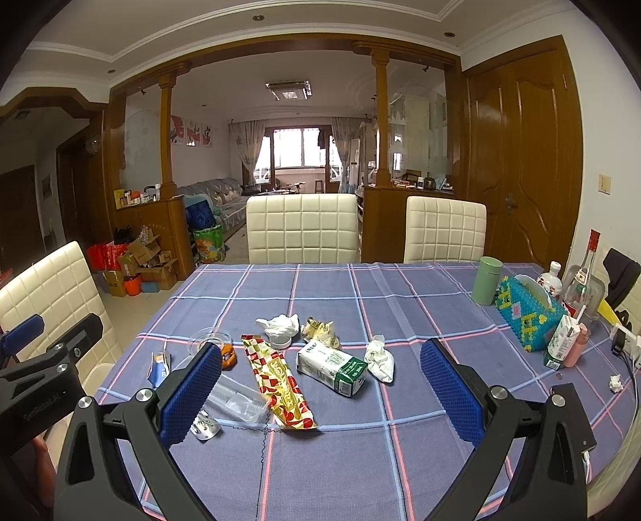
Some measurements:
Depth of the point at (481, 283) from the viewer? The depth is 0.517 m.
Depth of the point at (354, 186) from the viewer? The depth is 5.283 m.
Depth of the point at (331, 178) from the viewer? The depth is 5.166 m.
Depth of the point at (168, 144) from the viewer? The depth is 1.813 m.
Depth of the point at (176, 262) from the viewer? The depth is 2.233 m.
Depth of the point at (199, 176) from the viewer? The depth is 4.012 m.
